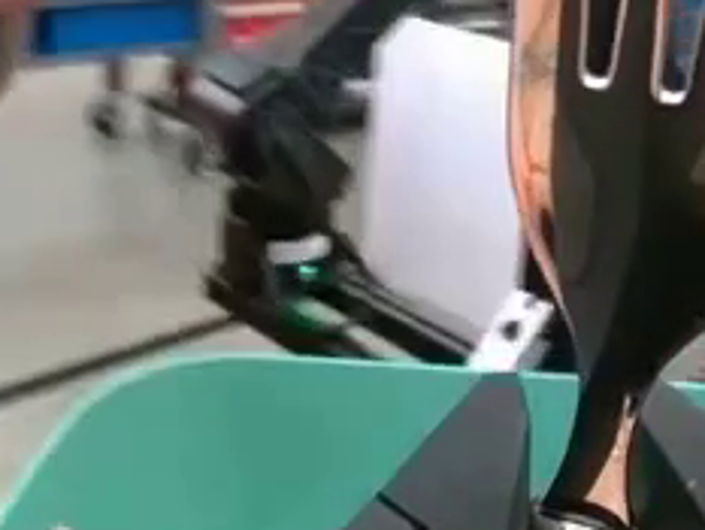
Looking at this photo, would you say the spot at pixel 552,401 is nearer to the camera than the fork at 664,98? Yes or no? no
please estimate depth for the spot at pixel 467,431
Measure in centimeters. approx. 8.9 cm
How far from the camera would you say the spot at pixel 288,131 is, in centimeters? approx. 57.7 cm
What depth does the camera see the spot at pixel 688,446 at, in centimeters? approx. 8.3 cm
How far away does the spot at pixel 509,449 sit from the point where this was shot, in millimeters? approx. 85 mm
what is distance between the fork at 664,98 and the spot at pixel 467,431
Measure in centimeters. approx. 3.5 cm
